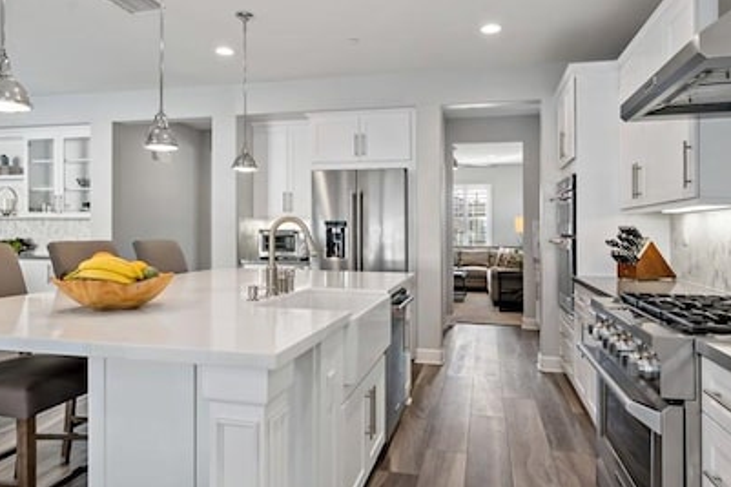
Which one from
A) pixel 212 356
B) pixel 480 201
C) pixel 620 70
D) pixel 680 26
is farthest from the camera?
pixel 480 201

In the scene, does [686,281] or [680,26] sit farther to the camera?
[686,281]

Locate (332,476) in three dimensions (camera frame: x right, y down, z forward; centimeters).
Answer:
(-12, 79, 189)

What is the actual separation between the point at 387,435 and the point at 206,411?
153 cm

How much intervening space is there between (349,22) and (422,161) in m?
1.64

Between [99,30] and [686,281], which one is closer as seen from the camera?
[686,281]

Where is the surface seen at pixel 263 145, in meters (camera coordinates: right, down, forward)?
(-1.10, -1.06, 5.78)

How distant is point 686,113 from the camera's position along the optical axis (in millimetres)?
2342

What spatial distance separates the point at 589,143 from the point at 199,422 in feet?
10.5

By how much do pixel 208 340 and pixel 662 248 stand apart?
10.6 ft

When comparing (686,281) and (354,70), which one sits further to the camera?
(354,70)

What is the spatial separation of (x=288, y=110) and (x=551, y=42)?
8.02 ft

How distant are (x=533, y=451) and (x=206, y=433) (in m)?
1.99

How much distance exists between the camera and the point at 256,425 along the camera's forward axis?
130 cm

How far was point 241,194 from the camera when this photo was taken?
5.54 meters

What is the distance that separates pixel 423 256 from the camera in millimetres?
5101

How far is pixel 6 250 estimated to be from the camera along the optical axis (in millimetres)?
2466

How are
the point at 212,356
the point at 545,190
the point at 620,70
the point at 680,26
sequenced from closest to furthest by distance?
the point at 212,356
the point at 680,26
the point at 620,70
the point at 545,190

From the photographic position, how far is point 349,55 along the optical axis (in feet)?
14.9

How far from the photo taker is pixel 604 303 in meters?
2.43

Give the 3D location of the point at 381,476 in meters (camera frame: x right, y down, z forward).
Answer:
(0.07, 1.12, 2.69)

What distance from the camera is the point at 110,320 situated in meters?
1.66

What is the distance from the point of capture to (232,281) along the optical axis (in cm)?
308
